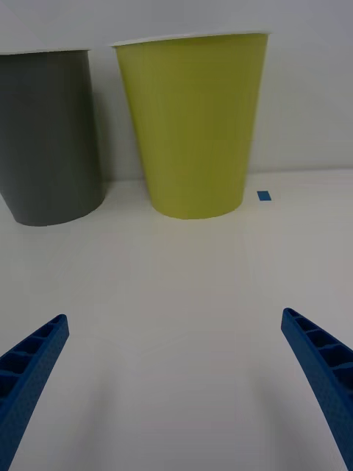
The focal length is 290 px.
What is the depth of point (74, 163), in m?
0.42
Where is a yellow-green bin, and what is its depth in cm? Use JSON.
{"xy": [193, 118], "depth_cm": 34.7}
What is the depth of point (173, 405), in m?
0.21
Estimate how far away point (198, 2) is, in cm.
42.4
